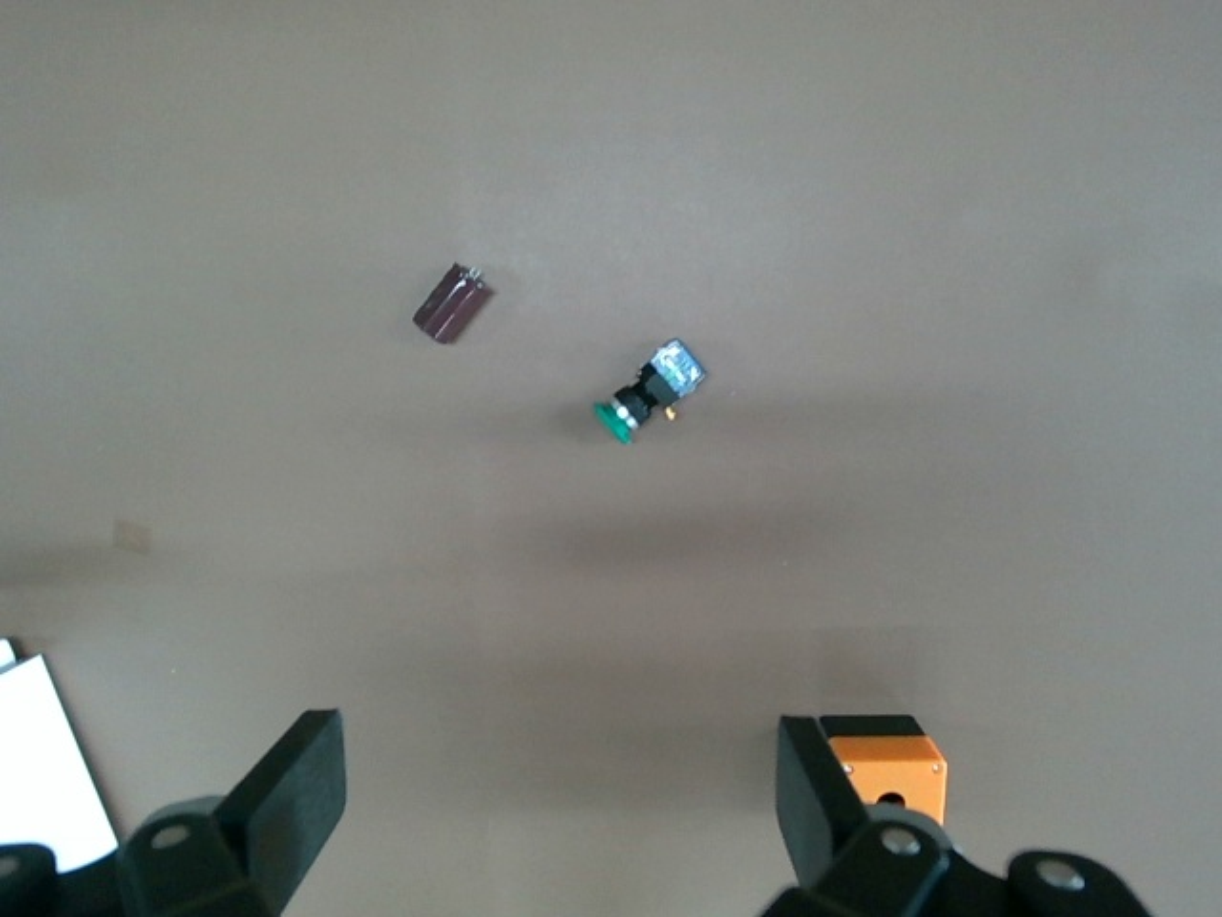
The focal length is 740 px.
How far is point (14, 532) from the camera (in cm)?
58.2
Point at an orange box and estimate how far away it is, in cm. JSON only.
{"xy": [883, 761], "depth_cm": 52.6}
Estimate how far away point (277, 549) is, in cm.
57.6
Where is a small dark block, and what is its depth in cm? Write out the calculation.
Location: (453, 302)
Endpoints: (429, 334), (479, 272)
Span in the image = √((479 - 429)² + (334 - 272)²) = 80 px
Real span ≈ 5.6 cm
Depth = focal length × real span / span in the image = 740 × 5.6 / 80 = 51.8 cm
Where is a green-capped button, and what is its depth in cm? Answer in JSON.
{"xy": [652, 396], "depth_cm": 51.8}
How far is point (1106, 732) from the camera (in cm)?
58.1
